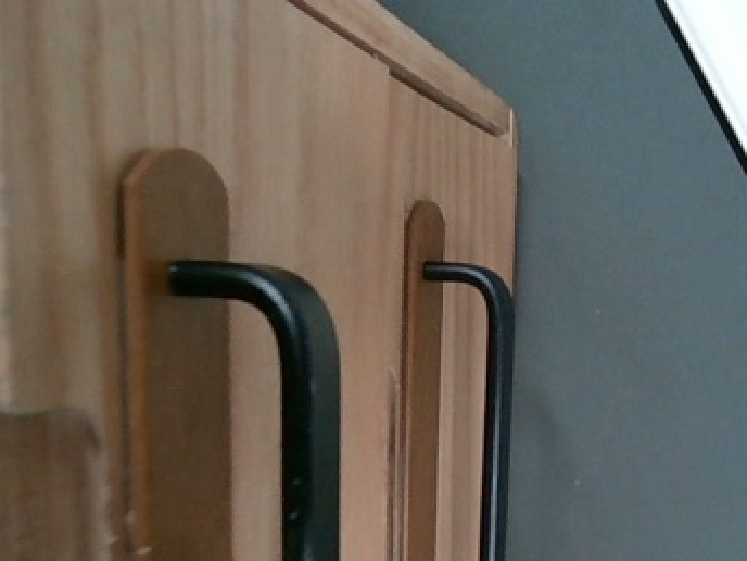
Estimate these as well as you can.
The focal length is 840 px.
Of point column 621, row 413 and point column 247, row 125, point column 621, row 413 is lower.
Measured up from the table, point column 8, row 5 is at 12.4 inches.
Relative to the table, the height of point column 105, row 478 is 11.7 inches.
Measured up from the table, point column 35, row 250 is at 12.3 inches.
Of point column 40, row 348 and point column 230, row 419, point column 230, row 419 is lower.
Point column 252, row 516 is 10.1 inches above the table.
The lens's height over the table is 16.6 inches.
